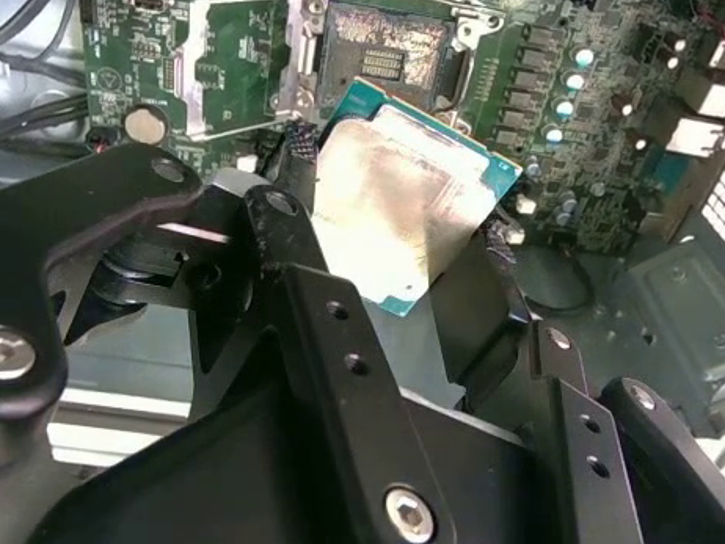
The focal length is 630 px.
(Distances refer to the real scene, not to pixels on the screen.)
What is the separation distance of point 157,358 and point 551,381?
0.18 meters

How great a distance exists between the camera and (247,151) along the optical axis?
0.31 meters

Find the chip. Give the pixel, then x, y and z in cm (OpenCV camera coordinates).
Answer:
(405, 209), at (0.9, -1.4, 13.8)

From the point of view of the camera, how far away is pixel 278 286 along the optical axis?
0.09 m

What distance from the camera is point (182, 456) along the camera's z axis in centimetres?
6.7

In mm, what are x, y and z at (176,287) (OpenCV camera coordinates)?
(-33, 3, 109)

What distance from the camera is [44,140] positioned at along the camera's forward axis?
337 millimetres

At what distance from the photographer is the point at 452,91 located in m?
0.30

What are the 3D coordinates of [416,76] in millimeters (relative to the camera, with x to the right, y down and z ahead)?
(26, -94, 297)

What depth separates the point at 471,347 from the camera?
0.426 feet

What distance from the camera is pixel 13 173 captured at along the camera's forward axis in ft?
1.07

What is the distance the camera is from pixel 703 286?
28.0 cm

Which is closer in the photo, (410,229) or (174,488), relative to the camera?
(174,488)

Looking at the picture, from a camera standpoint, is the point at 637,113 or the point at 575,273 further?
the point at 575,273

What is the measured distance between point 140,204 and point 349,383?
0.04 metres

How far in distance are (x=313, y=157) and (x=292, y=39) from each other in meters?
0.17

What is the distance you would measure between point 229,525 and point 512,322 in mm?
75

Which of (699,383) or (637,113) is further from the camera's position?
(637,113)
